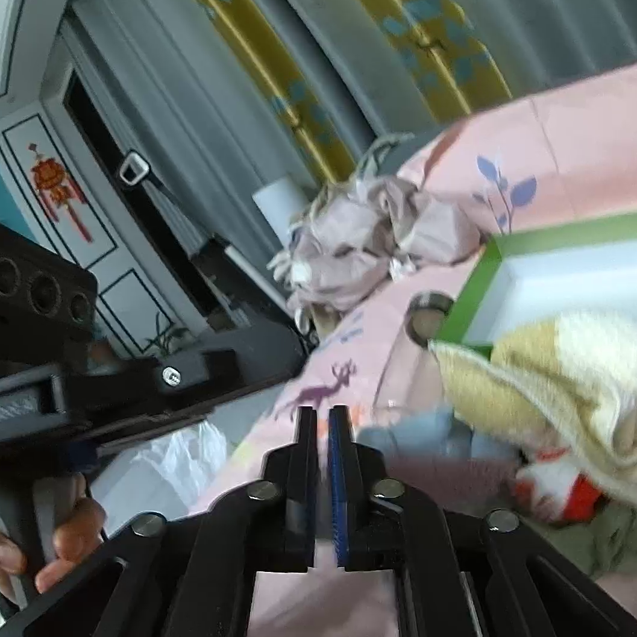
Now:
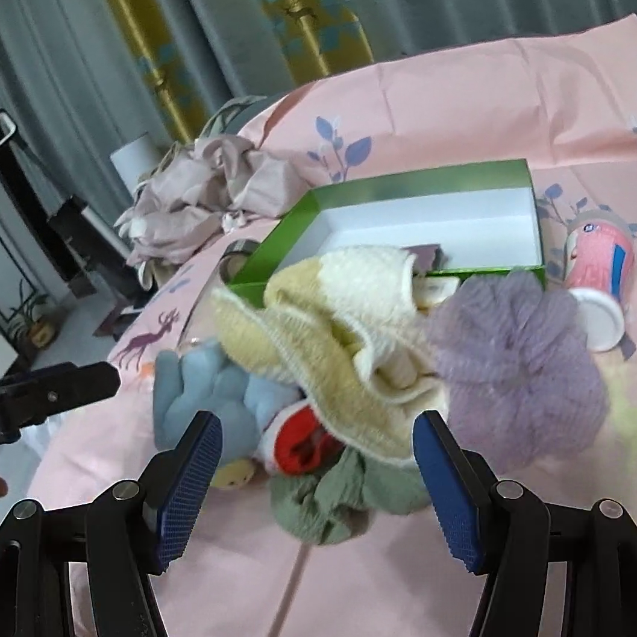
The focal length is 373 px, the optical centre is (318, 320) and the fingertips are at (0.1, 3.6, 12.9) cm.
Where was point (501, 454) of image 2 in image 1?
out of view
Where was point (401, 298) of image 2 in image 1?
out of view
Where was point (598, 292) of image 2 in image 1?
out of view
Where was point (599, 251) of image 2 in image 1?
out of view
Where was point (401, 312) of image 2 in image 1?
out of view
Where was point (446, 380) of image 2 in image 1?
out of view
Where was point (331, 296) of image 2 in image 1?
[569, 363]
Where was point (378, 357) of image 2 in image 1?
[617, 425]
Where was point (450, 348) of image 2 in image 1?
out of view
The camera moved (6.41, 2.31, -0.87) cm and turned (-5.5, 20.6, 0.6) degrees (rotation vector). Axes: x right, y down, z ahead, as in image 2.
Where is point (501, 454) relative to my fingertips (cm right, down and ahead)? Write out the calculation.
Match in image 1: out of view, so can't triangulate
Depth by eye ≈ 17.0 cm
Right of the camera ≈ 9.6 cm
Down from the camera ≈ 7.0 cm
From the fingertips = (right, down, depth) − fingertips = (9.6, 7.0, 17.0) − (0.1, 3.6, 12.9) = (9.5, 3.4, 4.1) cm
Between the fingers? no
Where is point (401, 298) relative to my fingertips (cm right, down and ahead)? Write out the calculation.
Match in image 1: out of view, so can't triangulate
Depth by eye ≈ 20.1 cm
Right of the camera = (x − centre x) × depth ÷ focal length = (401 − 318) × 20.1 ÷ 373 = 4.5 cm
Down from the camera = (y − centre y) × depth ÷ focal length = (298 − 320) × 20.1 ÷ 373 = -1.2 cm
From the fingertips = (right, down, depth) − fingertips = (4.5, -1.2, 20.1) − (0.1, 3.6, 12.9) = (4.4, -4.8, 7.2) cm
Between the fingers? no
